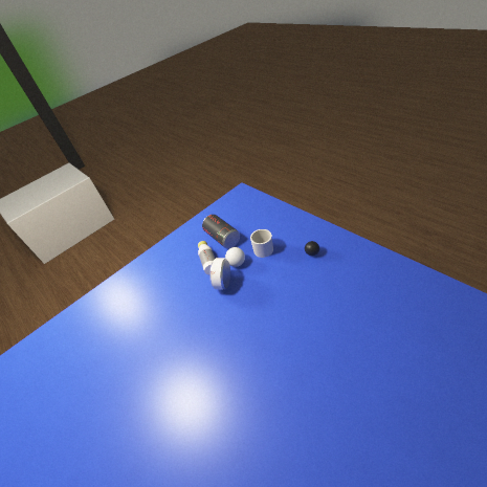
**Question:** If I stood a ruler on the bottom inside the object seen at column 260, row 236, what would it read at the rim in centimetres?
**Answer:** 5.6

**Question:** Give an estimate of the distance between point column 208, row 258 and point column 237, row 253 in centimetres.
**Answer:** 8.6

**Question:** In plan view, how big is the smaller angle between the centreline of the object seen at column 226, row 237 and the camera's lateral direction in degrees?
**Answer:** 51

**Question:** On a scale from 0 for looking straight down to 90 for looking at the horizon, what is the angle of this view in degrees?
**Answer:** 46

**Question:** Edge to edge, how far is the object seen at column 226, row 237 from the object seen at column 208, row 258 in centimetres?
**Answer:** 2.4

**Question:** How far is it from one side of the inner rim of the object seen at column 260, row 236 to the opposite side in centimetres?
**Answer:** 5.5

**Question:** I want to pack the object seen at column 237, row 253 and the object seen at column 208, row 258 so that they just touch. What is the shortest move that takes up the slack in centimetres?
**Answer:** 2.7

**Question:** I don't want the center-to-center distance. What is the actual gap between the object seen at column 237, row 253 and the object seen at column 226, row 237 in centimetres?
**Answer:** 3.1

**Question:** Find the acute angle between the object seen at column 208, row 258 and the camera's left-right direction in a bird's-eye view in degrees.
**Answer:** 71

